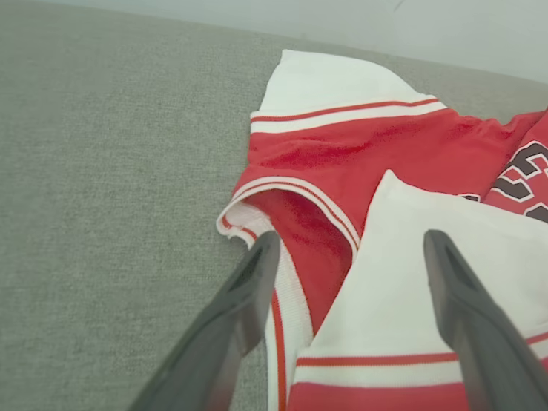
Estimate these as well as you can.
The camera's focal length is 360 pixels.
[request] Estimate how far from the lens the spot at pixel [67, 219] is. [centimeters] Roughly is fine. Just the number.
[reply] 20
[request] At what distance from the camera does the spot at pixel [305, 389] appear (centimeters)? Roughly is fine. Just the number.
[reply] 15
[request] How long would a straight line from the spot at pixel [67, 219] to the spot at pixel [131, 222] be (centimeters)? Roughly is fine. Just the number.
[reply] 3
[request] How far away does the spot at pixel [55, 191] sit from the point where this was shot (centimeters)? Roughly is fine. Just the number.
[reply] 21
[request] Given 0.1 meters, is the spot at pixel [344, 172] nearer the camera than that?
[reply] No
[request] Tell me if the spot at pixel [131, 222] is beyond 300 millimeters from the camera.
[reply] No
